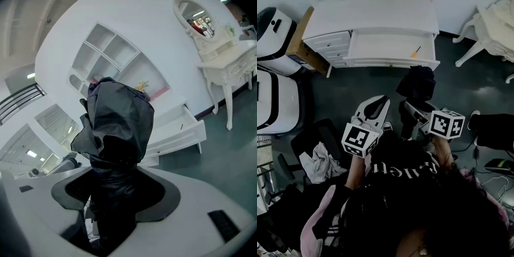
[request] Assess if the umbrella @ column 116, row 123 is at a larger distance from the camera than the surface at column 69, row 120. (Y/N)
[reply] N.
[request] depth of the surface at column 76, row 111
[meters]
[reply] 1.54m from the camera.
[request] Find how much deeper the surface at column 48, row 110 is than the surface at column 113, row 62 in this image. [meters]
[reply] Just about 0.75m.
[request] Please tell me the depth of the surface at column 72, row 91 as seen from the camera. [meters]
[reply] I'd say 1.20m.
